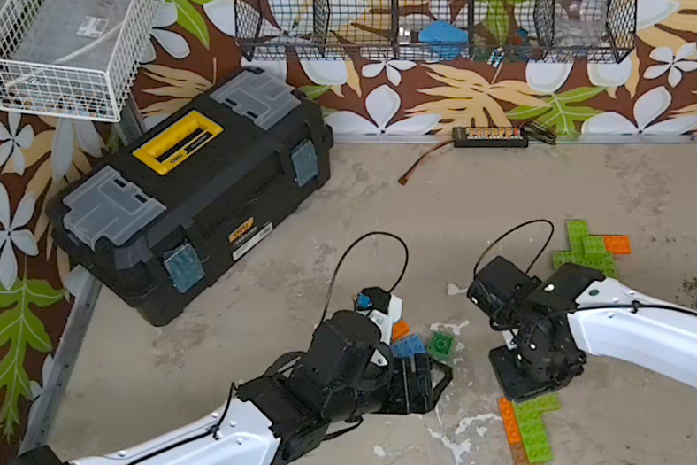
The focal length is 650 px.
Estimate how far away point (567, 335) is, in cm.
63.0
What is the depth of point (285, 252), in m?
1.07
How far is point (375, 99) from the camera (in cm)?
120.3
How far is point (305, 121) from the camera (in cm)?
102.7
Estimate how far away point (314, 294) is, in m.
1.02
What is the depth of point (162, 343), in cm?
97.2
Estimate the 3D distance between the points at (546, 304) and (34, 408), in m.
0.78
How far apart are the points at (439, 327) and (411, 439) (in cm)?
17.4
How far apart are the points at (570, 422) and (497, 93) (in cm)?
58.9
